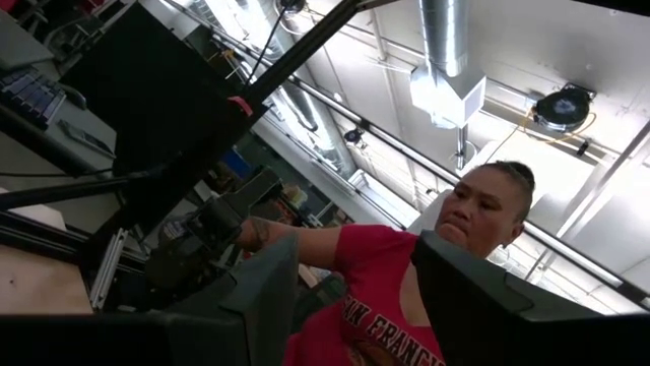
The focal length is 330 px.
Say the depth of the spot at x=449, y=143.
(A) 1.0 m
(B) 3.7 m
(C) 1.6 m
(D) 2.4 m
B

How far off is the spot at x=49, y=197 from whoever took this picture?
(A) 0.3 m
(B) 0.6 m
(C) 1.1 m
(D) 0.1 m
B

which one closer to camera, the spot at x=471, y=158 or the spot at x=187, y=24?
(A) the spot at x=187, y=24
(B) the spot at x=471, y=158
B

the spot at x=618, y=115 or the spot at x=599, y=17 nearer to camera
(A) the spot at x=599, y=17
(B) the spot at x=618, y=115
A

